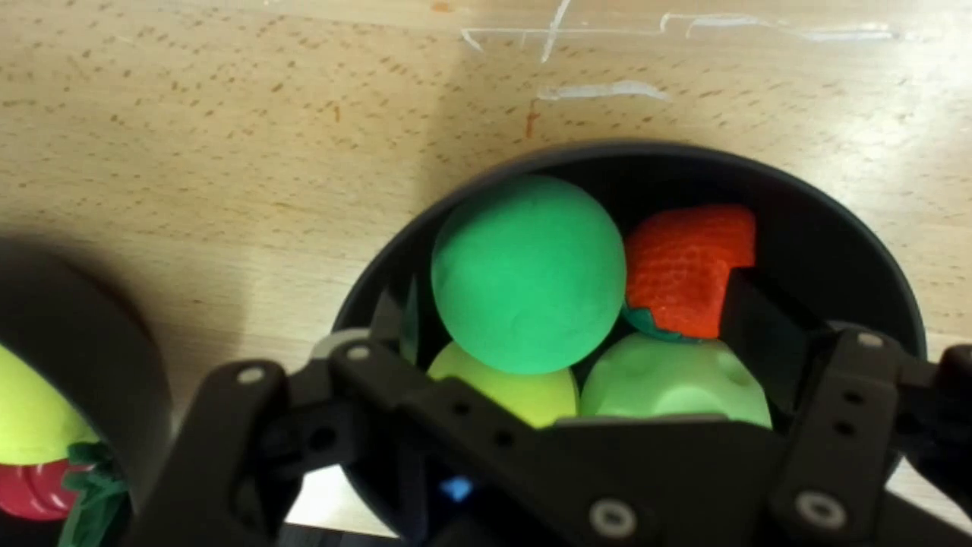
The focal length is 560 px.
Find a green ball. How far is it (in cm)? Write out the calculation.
Location: (528, 274)
Opposite edges: (442, 321), (619, 233)
Size in pixels = √((619 - 442)² + (321 - 233)²) = 198 px
Real size ≈ 6.0 cm
Distance = focal length · real size / size in pixels = 560 · 6.0 / 198 = 17.0 cm
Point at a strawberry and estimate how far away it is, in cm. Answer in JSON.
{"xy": [687, 267], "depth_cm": 17.4}
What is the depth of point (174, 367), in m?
0.261
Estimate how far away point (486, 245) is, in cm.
16.0
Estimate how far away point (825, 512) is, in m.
0.068
